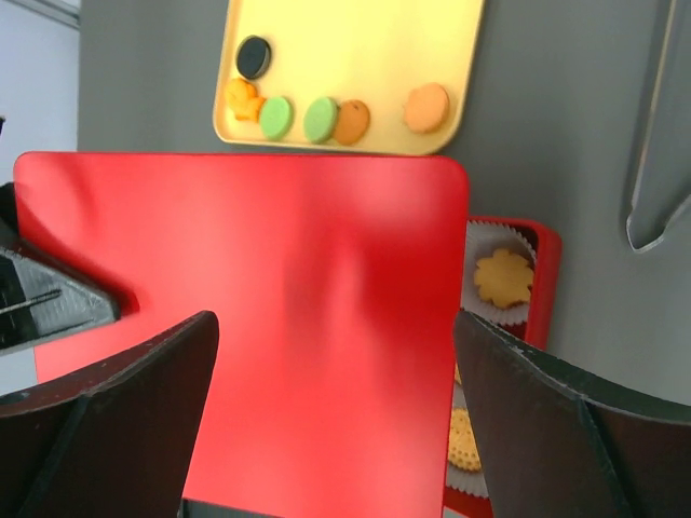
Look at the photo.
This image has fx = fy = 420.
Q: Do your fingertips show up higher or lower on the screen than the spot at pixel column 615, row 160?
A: lower
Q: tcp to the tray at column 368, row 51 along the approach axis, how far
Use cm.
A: approximately 32.4 cm
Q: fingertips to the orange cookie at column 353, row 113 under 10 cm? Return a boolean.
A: false
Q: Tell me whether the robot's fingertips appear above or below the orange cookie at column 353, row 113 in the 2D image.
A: below
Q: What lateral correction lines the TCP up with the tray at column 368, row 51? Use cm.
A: right 2.7 cm
